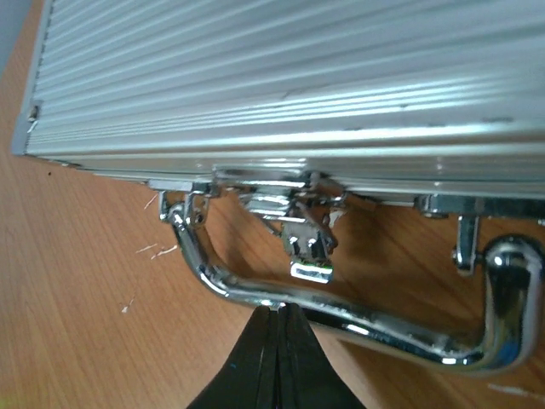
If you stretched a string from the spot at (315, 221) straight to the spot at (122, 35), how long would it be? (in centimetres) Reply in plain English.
About 6.9 cm apart.
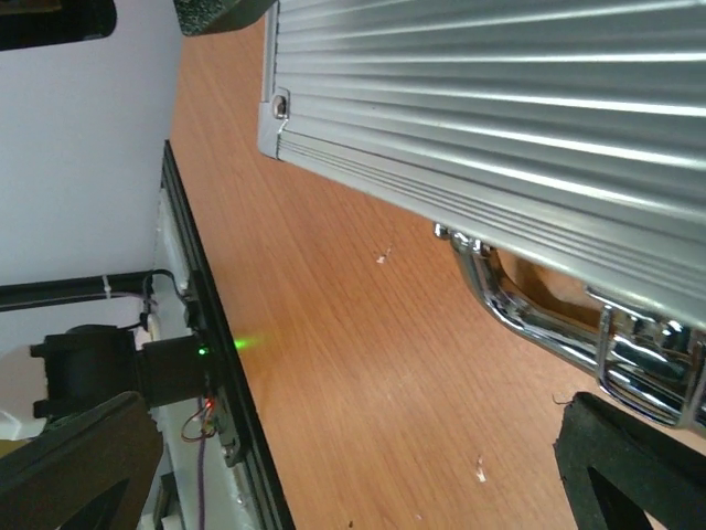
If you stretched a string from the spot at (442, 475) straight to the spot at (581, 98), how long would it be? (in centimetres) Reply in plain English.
About 15.7 cm apart.
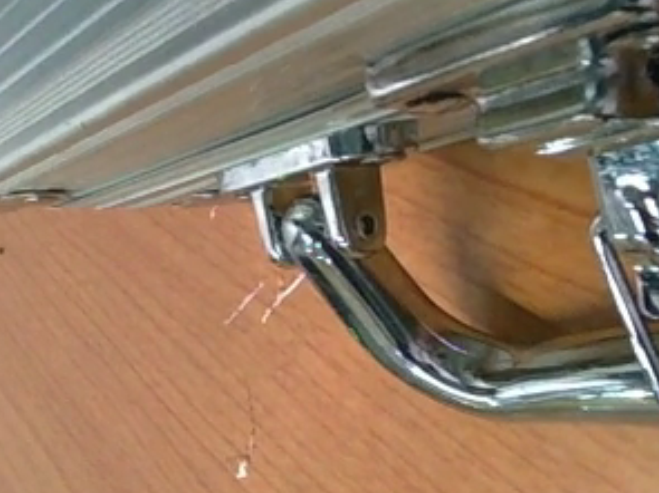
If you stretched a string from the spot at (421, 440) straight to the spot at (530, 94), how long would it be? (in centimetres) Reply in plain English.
About 8.2 cm apart.
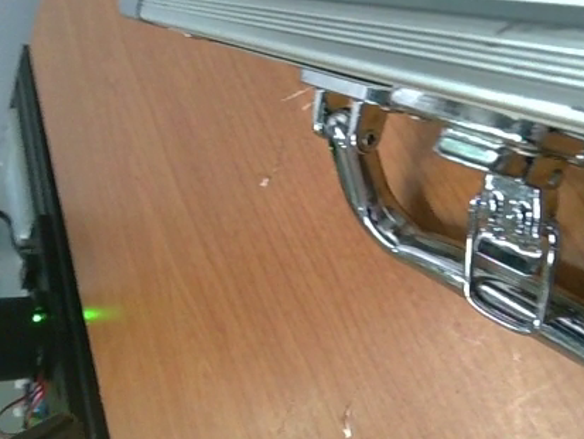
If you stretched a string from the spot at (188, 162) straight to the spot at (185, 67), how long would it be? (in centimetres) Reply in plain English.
About 4.5 cm apart.
